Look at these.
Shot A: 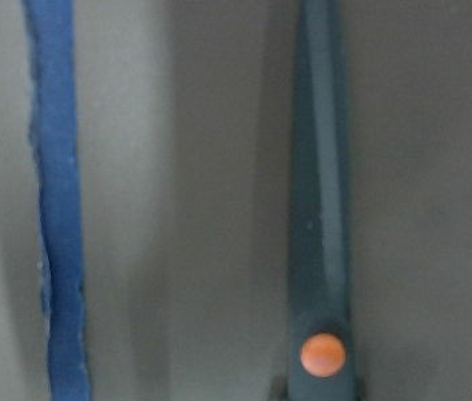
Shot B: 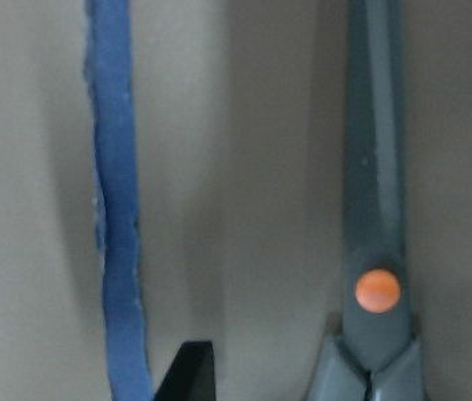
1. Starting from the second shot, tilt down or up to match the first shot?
up
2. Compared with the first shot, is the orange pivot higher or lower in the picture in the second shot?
higher
